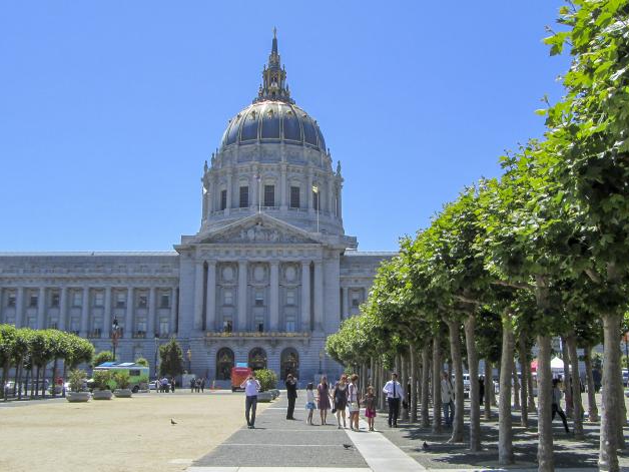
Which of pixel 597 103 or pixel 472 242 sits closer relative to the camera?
pixel 597 103

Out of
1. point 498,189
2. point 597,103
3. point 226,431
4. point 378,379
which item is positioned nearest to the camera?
point 597,103

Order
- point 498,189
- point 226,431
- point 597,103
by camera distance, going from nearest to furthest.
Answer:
1. point 597,103
2. point 498,189
3. point 226,431

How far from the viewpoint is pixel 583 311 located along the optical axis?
18720 mm

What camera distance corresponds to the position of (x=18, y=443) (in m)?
24.2

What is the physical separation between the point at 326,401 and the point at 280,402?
26482mm

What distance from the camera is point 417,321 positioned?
3092 cm

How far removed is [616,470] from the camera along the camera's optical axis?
15.3 meters

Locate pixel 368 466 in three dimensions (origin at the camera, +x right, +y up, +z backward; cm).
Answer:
(132, -566, -1930)

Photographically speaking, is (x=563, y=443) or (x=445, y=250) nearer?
(x=445, y=250)

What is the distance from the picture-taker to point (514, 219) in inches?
564

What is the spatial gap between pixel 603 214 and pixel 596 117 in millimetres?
1549

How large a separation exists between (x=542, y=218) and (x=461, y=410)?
47.5 ft

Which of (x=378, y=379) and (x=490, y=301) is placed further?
(x=378, y=379)

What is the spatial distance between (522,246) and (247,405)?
20.4 m

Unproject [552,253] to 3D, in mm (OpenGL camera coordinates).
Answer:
(3914, -280, -12893)

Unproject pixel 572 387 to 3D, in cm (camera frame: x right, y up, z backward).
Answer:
(1055, -619, -3206)

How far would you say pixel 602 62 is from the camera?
865 centimetres

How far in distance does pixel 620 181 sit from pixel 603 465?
749cm

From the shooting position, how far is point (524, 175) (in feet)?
50.3

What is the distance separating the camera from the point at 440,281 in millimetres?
20126

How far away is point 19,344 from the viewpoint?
214 feet

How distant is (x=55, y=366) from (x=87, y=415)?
39994mm
